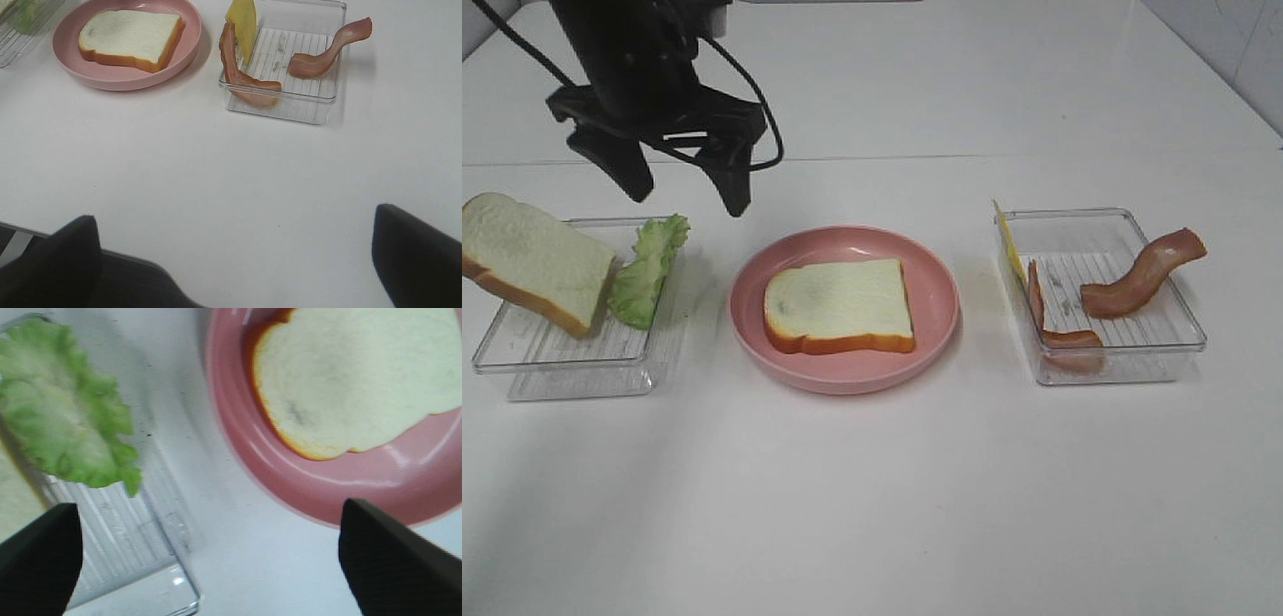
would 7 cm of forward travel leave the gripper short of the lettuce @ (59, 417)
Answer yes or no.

yes

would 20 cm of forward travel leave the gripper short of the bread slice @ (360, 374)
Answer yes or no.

no

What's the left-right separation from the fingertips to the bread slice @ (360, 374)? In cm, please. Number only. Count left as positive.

-9.3

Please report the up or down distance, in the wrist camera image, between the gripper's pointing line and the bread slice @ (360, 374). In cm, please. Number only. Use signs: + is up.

+1.9

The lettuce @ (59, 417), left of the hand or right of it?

left

